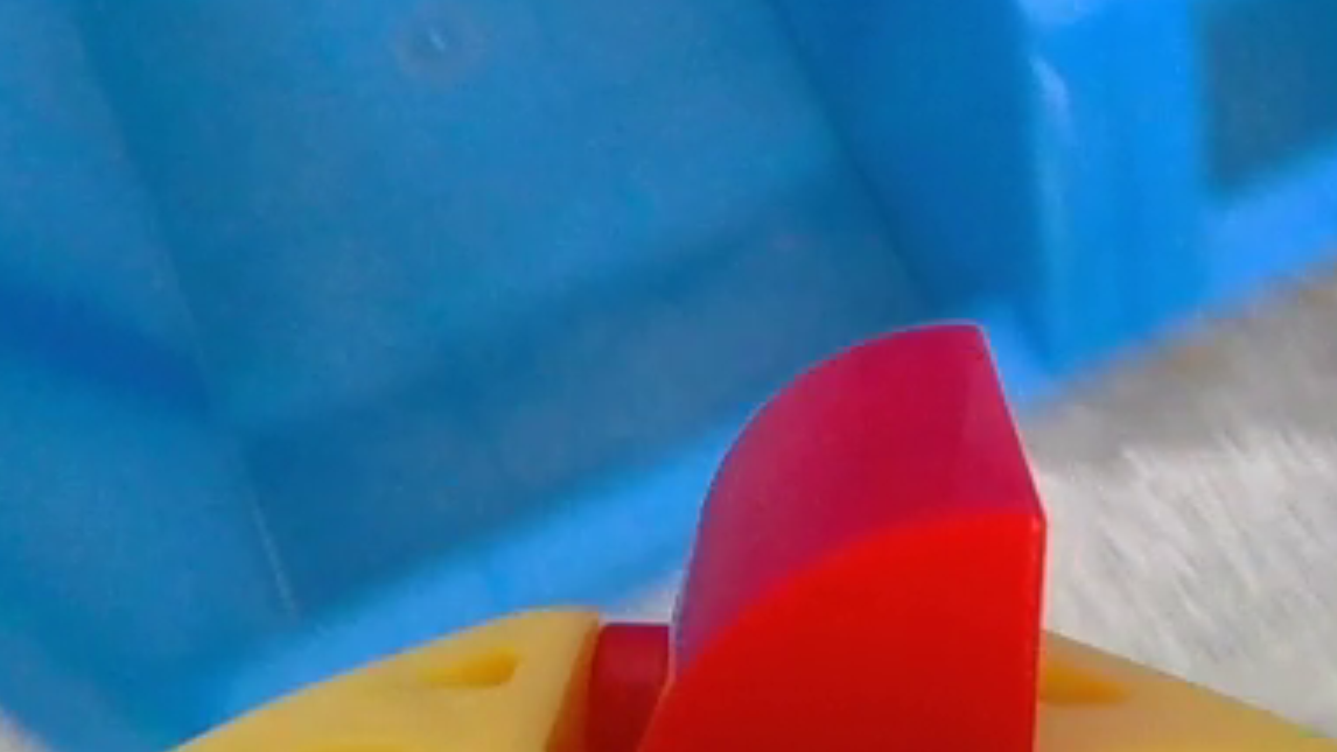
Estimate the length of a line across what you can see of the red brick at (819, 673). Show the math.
Real size ≈ 1.5 cm
Edge pixels: (675, 664), (1038, 687)
Apparent size = √((1038 − 675)² + (687 − 664)²) = 364 px
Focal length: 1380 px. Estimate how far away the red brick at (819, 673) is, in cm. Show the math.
Distance = focal length × real size ÷ apparent size = 1380 × 1.5 ÷ 364 = 5.7 cm
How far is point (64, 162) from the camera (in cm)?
22.8
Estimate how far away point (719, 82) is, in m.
0.267
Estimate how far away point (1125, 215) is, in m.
0.181
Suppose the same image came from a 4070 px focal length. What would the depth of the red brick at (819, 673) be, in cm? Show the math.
Distance = focal length × real size ÷ apparent size = 4070 × 1.5 ÷ 364 = 16.8 cm
